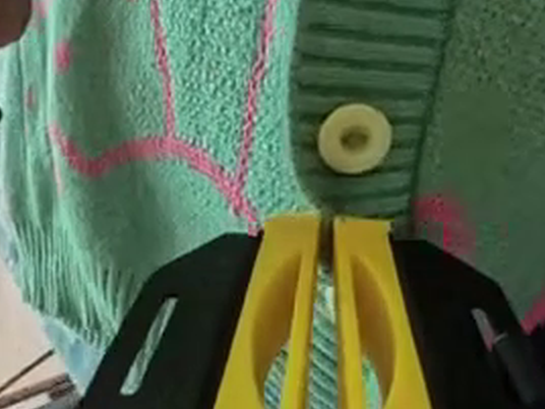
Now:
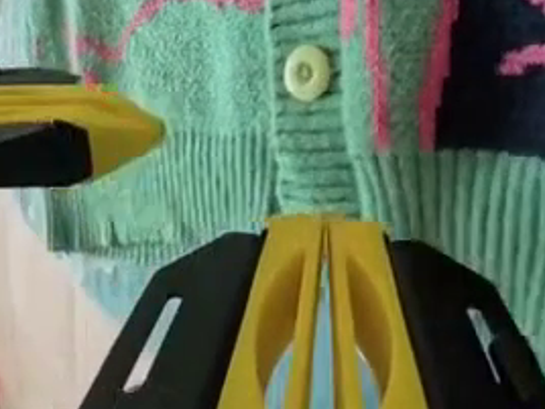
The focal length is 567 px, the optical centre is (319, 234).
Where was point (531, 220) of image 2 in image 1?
out of view
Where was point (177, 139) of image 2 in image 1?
hidden
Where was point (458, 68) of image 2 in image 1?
out of view
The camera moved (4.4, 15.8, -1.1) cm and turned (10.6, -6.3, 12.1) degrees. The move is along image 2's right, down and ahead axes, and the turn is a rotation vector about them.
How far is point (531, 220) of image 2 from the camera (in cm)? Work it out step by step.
Match in image 1: out of view, so can't triangulate
Depth by eye ≈ 18.6 cm
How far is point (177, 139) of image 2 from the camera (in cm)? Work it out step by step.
Match in image 1: hidden, so can't triangulate
Depth by eye ≈ 30.3 cm
